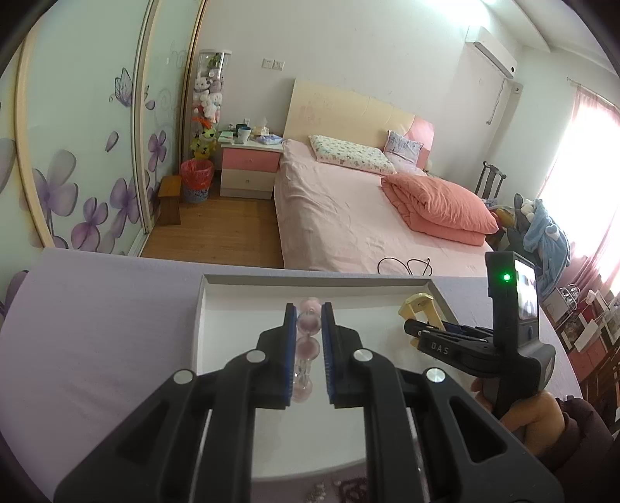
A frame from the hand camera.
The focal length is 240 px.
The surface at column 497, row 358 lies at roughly 121 mm from the camera.
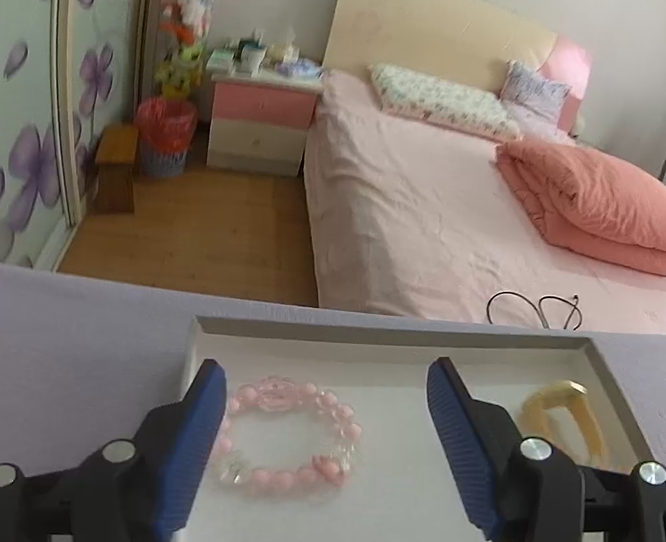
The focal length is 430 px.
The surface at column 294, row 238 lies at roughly 1601 mm from the camera.
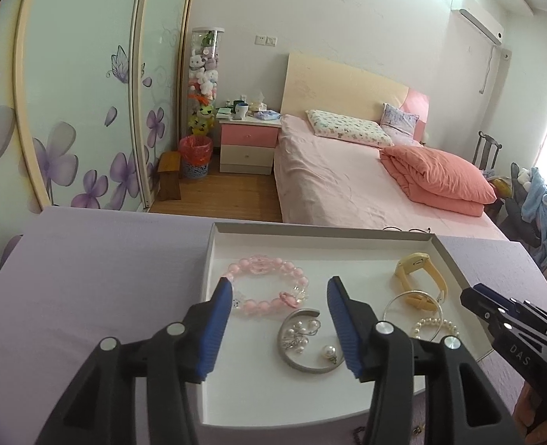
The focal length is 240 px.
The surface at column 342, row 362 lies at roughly 185 mm from the camera.
